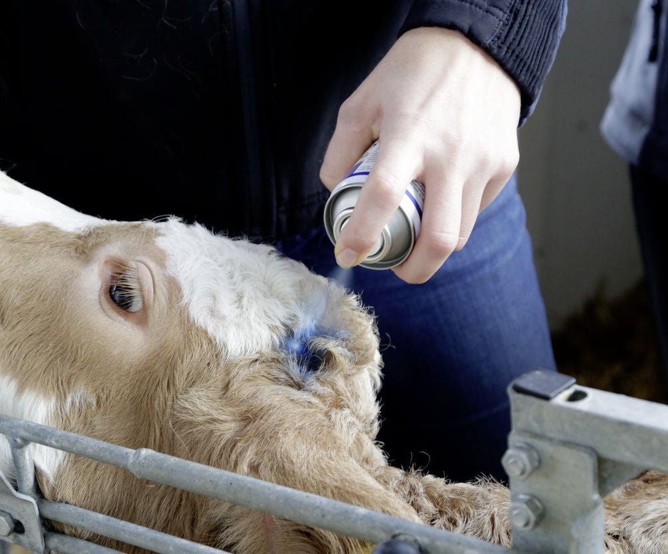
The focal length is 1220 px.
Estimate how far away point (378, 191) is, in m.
0.665
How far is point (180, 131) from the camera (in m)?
0.942
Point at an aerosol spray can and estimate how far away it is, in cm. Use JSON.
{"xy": [394, 228], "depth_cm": 69.2}
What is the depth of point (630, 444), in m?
0.506
